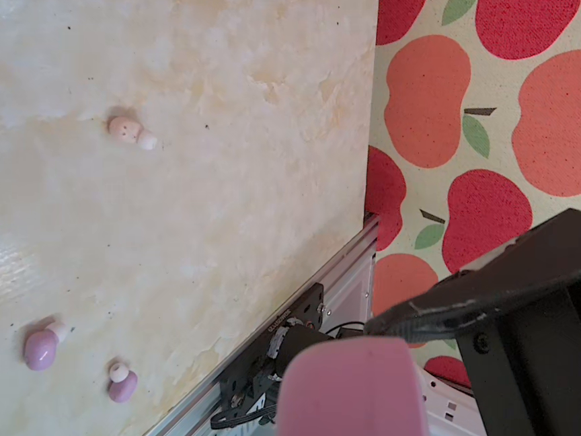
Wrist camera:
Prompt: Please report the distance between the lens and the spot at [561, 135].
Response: 580 millimeters

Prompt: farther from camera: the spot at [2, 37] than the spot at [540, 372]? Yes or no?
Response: yes

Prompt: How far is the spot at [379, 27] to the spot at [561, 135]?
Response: 307 millimeters

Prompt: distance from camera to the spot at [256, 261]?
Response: 487 millimeters

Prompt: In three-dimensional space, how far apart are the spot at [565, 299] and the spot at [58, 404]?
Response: 318 millimeters

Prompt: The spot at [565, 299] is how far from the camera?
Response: 126 millimeters

